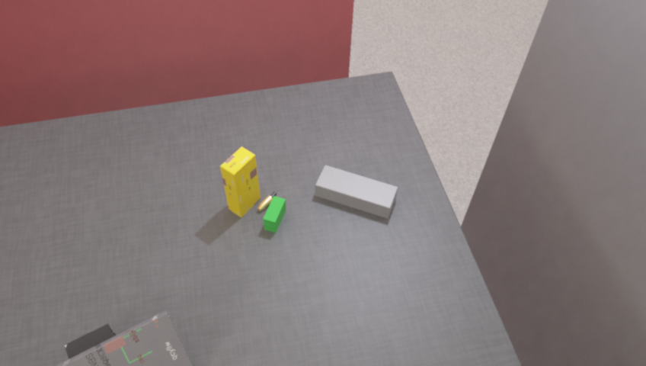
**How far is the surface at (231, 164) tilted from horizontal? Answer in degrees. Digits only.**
0

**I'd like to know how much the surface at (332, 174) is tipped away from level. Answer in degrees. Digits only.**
0

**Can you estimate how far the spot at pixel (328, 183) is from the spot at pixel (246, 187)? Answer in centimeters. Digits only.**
11.5

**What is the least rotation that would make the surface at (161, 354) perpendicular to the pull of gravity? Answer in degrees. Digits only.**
50

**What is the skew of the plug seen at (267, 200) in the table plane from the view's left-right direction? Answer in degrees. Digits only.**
54

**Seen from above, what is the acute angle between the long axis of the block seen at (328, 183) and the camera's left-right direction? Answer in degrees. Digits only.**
21

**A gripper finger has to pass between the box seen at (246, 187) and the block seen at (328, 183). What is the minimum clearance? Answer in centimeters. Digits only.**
7.6

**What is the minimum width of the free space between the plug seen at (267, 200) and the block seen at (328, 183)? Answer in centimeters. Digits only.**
5.4

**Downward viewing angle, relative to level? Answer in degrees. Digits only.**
53

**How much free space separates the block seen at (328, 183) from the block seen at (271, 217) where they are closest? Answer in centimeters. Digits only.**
4.7

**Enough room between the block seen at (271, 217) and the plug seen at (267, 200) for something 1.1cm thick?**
No

